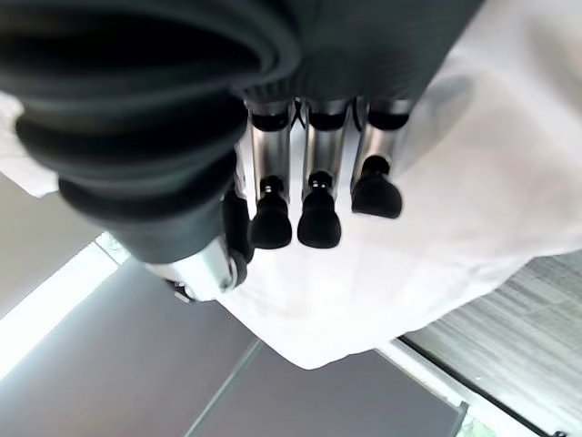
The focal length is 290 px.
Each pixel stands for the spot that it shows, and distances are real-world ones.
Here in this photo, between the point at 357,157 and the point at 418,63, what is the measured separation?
0.046m

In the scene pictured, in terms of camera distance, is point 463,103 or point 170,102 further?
point 463,103

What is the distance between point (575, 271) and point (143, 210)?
950mm

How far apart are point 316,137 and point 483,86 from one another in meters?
0.088

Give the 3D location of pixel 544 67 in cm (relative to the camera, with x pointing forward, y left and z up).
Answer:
(11.9, -11.2, 7.0)

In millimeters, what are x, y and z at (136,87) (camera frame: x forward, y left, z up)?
(45, 22, 23)

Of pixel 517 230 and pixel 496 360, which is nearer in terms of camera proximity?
pixel 517 230

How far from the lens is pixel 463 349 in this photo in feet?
4.221

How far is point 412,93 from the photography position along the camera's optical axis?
9.3 cm

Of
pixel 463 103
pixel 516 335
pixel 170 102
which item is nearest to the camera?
pixel 170 102

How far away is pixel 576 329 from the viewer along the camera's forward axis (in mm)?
781

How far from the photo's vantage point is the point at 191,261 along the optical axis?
8.4cm

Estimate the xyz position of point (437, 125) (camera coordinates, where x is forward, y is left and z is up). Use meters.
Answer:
(0.152, -0.085, 0.057)

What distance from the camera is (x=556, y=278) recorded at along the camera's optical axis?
2.348ft

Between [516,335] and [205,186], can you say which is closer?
[205,186]

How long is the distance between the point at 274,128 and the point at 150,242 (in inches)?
2.64

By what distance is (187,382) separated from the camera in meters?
1.387

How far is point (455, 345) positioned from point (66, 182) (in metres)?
1.598

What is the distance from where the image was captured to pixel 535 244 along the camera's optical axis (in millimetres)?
160

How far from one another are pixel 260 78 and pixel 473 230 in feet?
0.525

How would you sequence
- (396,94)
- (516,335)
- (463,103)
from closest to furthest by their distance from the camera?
1. (396,94)
2. (463,103)
3. (516,335)

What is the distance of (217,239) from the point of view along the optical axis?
0.284ft

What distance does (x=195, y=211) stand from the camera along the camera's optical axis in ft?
0.219
